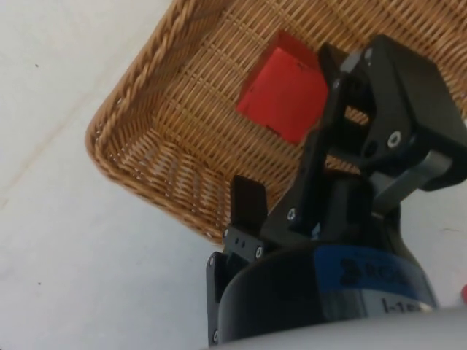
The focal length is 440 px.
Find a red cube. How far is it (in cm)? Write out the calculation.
Position in the image: (282, 95)
Edges: (264, 126), (312, 51)
Apparent size = √((312 − 264)² + (126 − 51)²) = 89 px
True size ≈ 6.1 cm
Depth = focal length × true size ÷ apparent size = 440 × 6.1 ÷ 89 = 30.2 cm
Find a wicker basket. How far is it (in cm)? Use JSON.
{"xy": [139, 138], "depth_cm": 35.9}
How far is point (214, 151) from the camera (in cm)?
37.9
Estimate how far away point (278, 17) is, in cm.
31.6
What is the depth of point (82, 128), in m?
0.397
